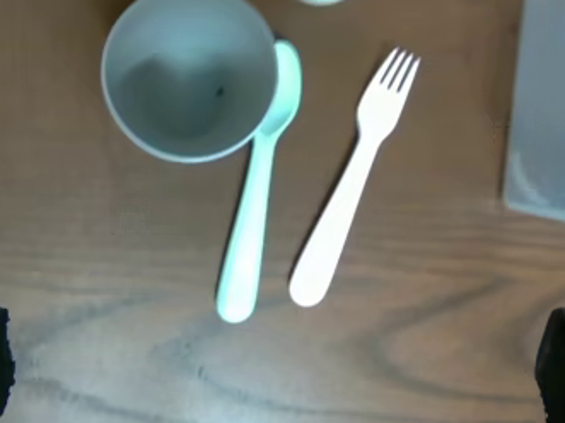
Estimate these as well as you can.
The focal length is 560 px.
Compute the depth of the light blue spoon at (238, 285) in camera coordinates. [cm]
=> ~31.5 cm.
In 3D, how far are the fingertips from the white fork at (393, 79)? [cm]
=> ~26.8 cm.
quick check: the light blue spoon left or right of the tool tip
=> Left.
